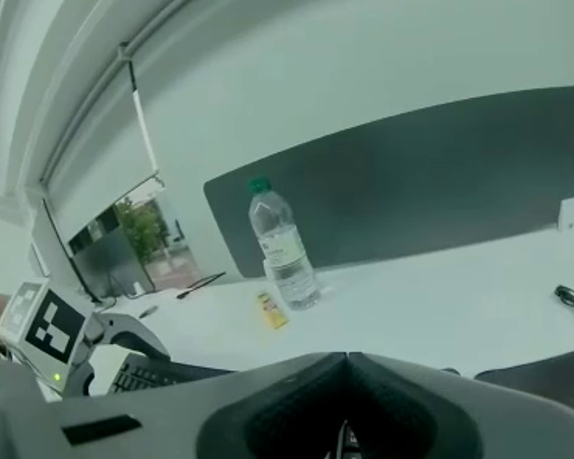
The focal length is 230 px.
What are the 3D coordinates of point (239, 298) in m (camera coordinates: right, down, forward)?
(-0.107, 0.149, 0.517)

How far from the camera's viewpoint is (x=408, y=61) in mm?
490

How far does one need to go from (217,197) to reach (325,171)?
9.36 inches

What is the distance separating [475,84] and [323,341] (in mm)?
703

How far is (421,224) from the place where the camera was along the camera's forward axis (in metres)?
0.35

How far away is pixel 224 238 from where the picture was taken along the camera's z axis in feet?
1.78

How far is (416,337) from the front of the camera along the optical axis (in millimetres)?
222

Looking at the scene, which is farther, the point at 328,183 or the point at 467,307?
the point at 328,183

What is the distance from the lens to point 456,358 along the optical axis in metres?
0.17

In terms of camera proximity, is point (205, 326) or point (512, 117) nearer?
point (512, 117)

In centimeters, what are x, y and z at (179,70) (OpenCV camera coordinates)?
(-43.4, -58.8, 80.4)

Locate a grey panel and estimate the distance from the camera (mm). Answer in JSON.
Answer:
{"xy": [414, 179], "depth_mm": 334}

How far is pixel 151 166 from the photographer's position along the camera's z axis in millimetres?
1009

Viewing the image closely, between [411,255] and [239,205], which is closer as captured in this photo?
[411,255]

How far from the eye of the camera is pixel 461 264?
29.9cm

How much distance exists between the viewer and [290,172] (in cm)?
41.9

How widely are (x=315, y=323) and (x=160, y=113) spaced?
1.00m

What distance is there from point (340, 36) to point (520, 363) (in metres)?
0.79
